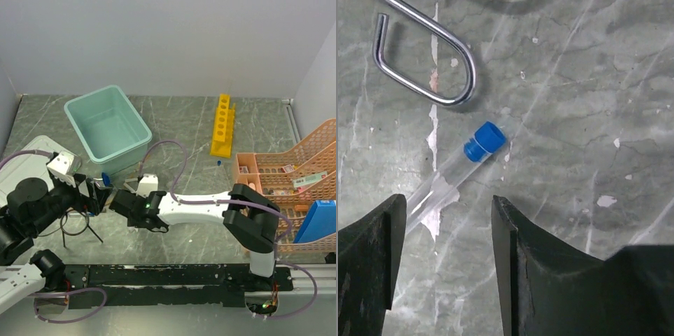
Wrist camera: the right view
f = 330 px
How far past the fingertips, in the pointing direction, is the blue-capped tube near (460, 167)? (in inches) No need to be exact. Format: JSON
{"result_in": 1}

